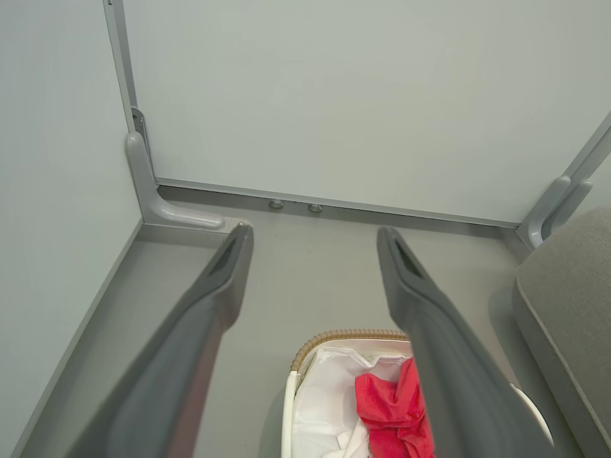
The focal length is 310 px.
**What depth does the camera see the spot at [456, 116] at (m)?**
Somewhere near 0.615 m.

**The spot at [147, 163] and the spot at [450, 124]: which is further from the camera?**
The spot at [450, 124], it's more distant.

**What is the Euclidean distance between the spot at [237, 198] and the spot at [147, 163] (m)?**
approx 0.304 m

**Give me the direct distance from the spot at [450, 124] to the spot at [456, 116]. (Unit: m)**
Somewhere around 0.018 m.

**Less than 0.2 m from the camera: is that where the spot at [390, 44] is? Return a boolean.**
False

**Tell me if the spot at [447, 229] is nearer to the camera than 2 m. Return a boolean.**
True

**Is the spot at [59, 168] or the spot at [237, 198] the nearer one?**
The spot at [59, 168] is nearer.

